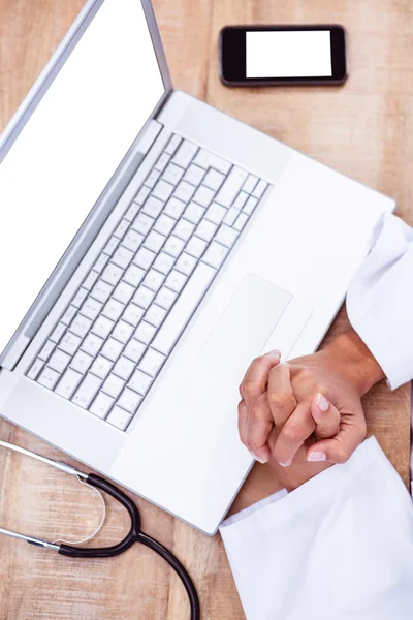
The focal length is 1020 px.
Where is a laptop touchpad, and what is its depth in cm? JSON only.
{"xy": [244, 328], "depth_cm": 91.6}
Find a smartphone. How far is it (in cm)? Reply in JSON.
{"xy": [283, 55], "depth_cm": 98.6}
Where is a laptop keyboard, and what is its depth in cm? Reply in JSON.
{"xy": [147, 282], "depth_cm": 92.3}
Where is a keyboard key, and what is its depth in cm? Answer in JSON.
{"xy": [184, 309], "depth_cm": 91.8}
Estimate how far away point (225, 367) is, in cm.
90.7
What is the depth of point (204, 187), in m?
0.944
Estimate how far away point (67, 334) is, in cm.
90.9
